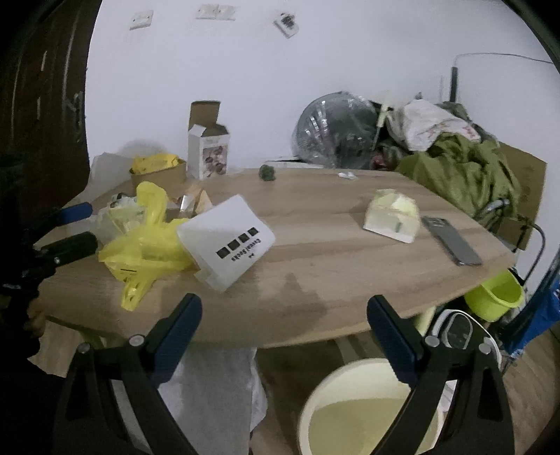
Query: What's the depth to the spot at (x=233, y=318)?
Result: 202 millimeters
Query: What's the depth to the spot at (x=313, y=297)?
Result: 231 millimeters
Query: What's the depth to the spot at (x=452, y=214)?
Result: 447 millimeters
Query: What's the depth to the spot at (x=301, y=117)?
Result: 852 millimeters
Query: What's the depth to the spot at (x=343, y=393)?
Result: 310 millimeters
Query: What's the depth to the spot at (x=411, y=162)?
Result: 693 millimeters
